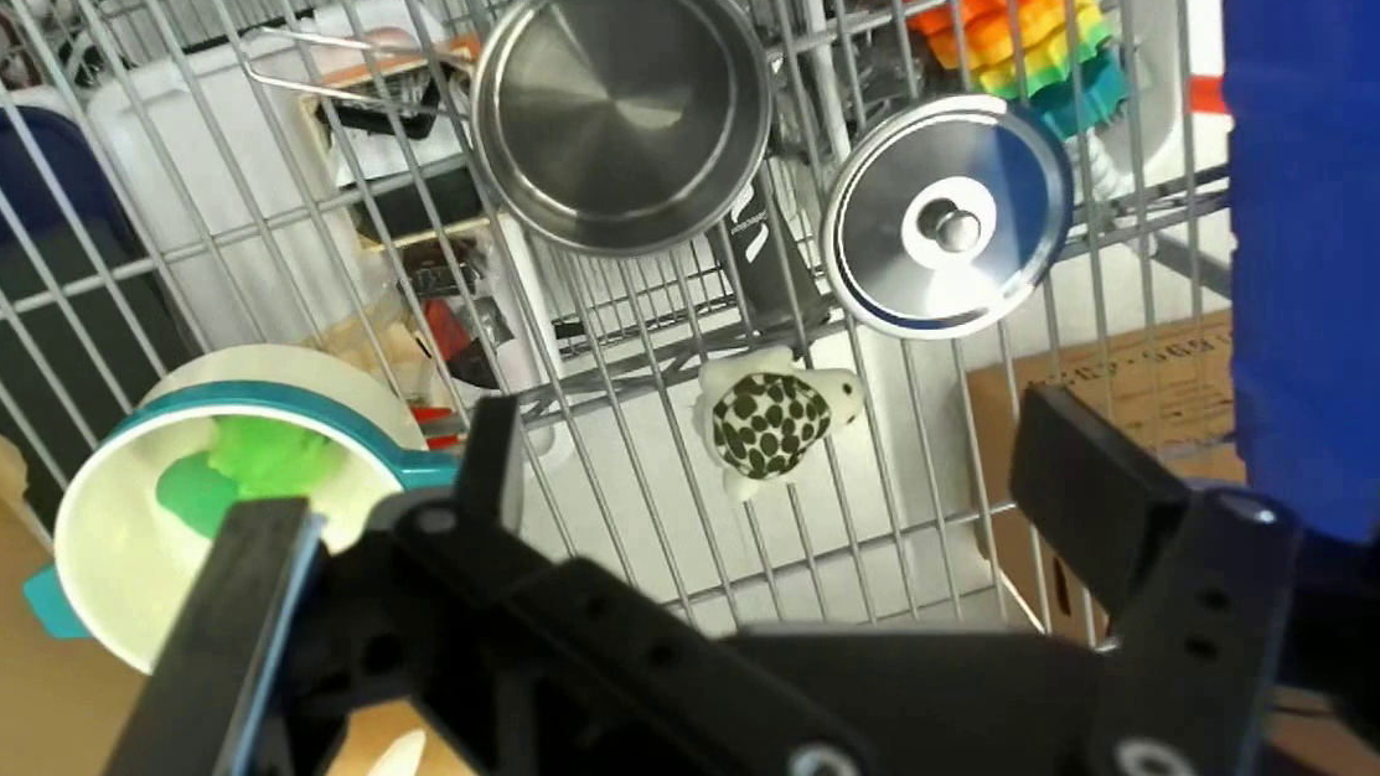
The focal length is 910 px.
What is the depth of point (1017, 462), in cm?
16.5
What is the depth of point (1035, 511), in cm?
15.6
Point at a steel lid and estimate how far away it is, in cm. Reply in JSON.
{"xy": [945, 218], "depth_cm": 35.1}
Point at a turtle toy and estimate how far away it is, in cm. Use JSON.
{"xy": [770, 427], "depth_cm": 35.9}
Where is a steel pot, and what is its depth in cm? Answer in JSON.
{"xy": [621, 105], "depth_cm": 31.9}
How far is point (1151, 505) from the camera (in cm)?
12.6
